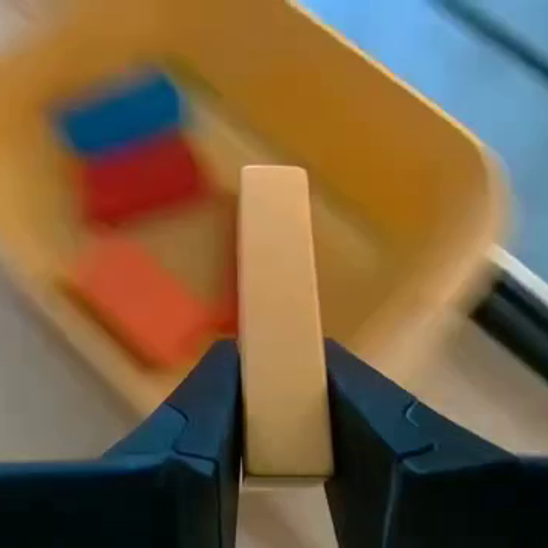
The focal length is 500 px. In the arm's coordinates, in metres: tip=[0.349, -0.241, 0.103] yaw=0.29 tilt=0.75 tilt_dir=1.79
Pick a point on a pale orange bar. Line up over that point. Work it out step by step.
Pale orange bar: pixel (280, 289)
Going straight down, the gripper lands at: (280, 359)
Offset right in the image ≈ -0.002 m
Offset up in the image ≈ 0.010 m
Image right, in the arm's axes = (cos(yaw), sin(yaw)) = (cos(0.29), sin(0.29)) = (0.958, 0.286)
Image up, in the arm's axes = (-sin(yaw), cos(yaw)) = (-0.286, 0.958)
Move = offset right × image right + offset up × image up = -0.002 × (0.958, 0.286) + 0.010 × (-0.286, 0.958) = (-0.005, 0.009) m
Goal = tip + move = (0.349, -0.241) + (-0.005, 0.009) = (0.344, -0.232) m
Length of the move = √((-0.005)² + 0.009²) = 0.010 m
Lined up to begin with (within 0.02 m)? 0.010 < 0.02, so yes
